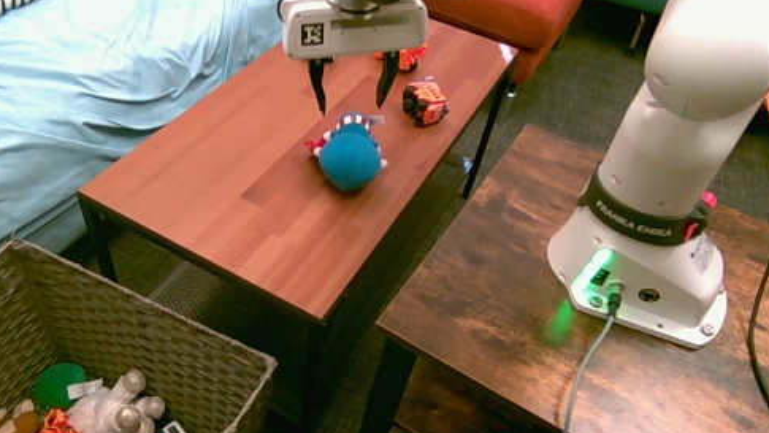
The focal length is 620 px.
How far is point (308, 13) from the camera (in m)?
0.806
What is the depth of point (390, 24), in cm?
84.0
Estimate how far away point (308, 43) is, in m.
0.835
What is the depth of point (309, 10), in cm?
80.4
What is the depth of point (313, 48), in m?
0.841
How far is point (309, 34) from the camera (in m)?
0.826
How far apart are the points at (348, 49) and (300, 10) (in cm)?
8.9
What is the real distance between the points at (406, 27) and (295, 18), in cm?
15.4
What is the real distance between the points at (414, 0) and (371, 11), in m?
0.059
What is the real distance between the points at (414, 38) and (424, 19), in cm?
3.1
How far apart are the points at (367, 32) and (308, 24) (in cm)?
8.2
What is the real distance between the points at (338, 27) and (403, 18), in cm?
9.0
